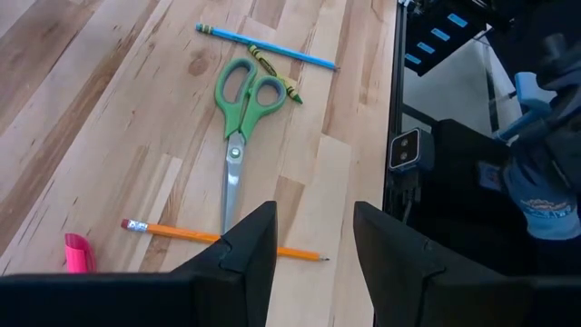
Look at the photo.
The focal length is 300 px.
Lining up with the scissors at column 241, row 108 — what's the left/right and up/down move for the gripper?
left by 6.5 cm, up by 0.6 cm

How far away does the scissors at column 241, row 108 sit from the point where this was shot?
approx. 31.2 cm

